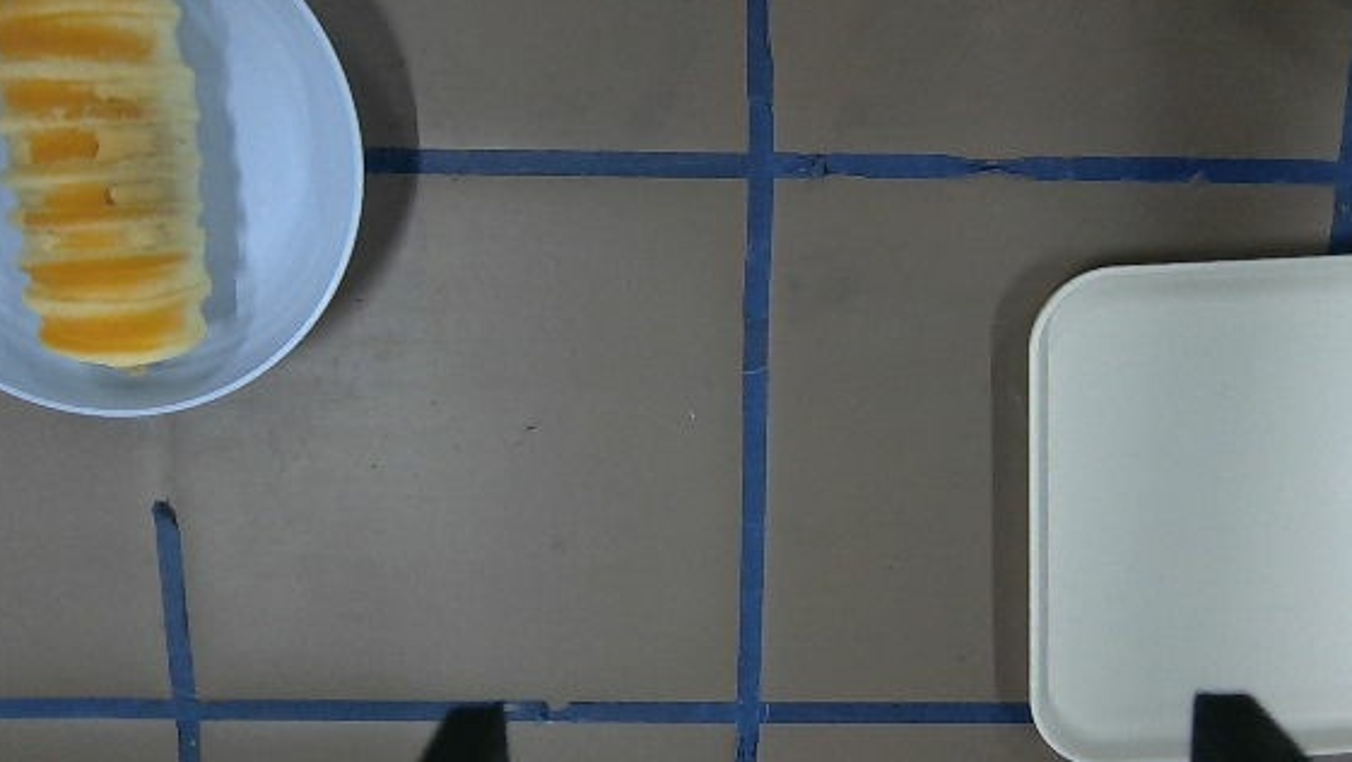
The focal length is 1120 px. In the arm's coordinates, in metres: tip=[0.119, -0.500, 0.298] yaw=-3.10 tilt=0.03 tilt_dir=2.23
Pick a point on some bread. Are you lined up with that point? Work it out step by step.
Bread: pixel (92, 78)
Where the gripper would land: (776, 358)
Offset right in the picture ≈ -0.238 m
Offset up in the picture ≈ 0.114 m
Picture right, in the arm's axes = (cos(yaw), sin(yaw)) = (cos(-3.10), sin(-3.10)) = (-0.999, -0.042)
Picture up, in the arm's axes = (-sin(yaw), cos(yaw)) = (0.042, -0.999)
Move = offset right × picture right + offset up × picture up = -0.238 × (-0.999, -0.042) + 0.114 × (0.042, -0.999) = (0.243, -0.104) m
Target = tip + move = (0.119, -0.500) + (0.243, -0.104) = (0.362, -0.604) m
Distance to move = √(0.243² + (-0.104)²) = 0.264 m
Lined up (within 0.02 m)? 0.264 ≥ 0.02, so no
